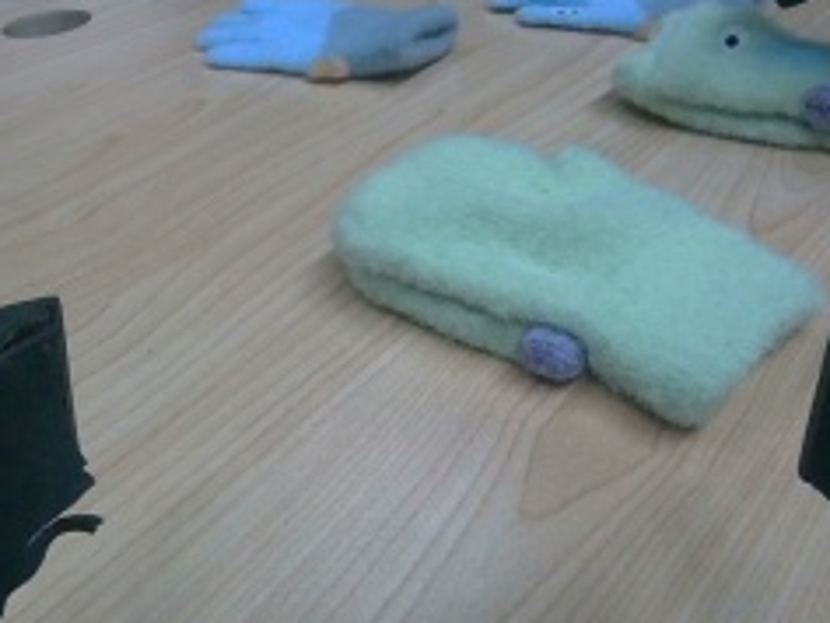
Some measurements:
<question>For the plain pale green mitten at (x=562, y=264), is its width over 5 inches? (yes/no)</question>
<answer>No</answer>
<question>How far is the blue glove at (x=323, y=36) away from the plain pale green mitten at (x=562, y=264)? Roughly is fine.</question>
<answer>Approximately 8 inches</answer>
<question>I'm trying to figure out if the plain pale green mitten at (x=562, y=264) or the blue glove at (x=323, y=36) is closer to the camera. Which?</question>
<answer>The plain pale green mitten</answer>
